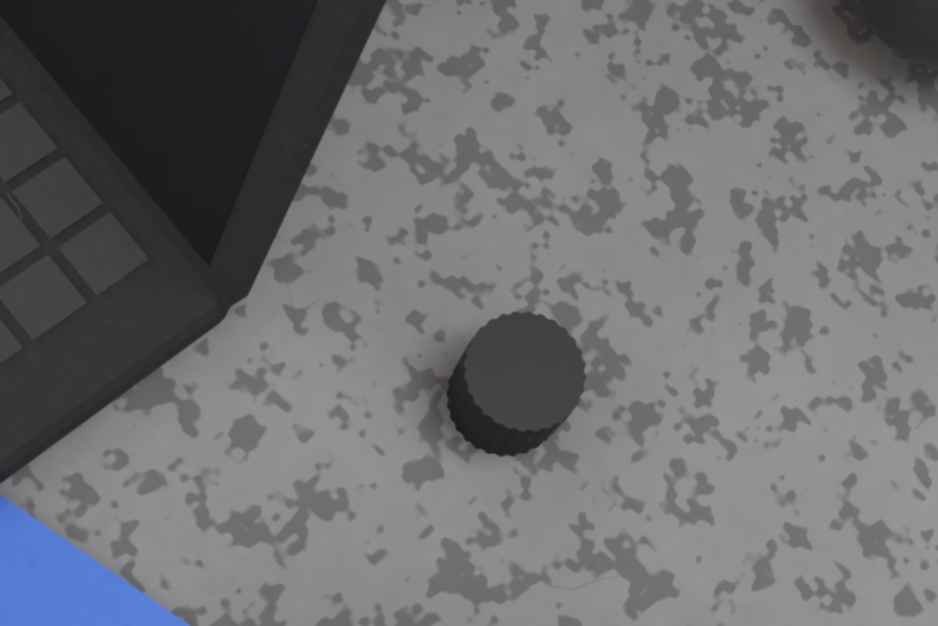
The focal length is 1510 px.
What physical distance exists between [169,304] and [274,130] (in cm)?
7.8

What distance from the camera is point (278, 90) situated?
0.311m

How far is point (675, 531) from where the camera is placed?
399 millimetres

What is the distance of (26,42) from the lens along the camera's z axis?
0.385 metres

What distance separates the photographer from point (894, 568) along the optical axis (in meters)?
0.407

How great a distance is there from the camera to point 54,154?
38.8 cm

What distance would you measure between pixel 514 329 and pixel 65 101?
129mm

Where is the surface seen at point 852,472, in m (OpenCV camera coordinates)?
(0.105, 0.044, 0.413)

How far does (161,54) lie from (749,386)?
183 millimetres

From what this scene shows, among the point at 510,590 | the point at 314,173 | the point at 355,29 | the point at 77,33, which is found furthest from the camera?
the point at 314,173

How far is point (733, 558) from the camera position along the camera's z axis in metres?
0.400

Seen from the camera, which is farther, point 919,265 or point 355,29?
point 919,265

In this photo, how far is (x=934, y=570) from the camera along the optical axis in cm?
40.8

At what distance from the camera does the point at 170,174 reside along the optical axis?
1.200ft

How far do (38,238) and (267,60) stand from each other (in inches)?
4.12

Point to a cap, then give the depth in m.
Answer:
(515, 383), 0.375 m

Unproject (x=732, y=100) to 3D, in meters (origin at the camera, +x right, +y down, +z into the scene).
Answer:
(0.077, -0.062, 0.443)

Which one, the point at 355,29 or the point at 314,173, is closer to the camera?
the point at 355,29
